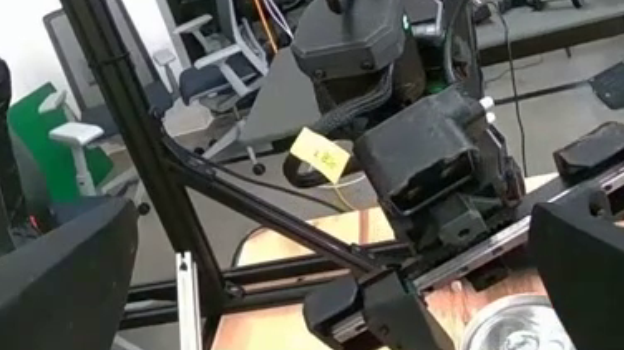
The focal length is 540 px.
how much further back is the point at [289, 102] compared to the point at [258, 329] Around 49.6 centimetres, I think.
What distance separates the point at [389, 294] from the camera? Looks like 26.2 centimetres.
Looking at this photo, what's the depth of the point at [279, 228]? Close to 66.1 centimetres.
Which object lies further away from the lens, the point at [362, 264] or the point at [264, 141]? Farther: the point at [264, 141]
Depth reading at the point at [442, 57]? 32.4 centimetres, roughly.
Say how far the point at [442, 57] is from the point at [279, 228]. About 38.2 centimetres.
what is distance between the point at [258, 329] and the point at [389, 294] Looks like 45.8 centimetres.
